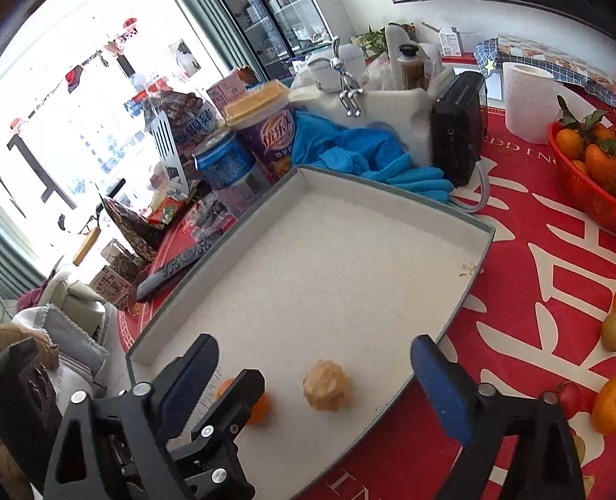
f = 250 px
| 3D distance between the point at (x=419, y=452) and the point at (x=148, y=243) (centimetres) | 49 |
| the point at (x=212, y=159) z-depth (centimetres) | 24 |
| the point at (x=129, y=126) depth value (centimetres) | 209 |
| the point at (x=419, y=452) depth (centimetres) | 10 |
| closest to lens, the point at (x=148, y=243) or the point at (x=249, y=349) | point at (x=249, y=349) |
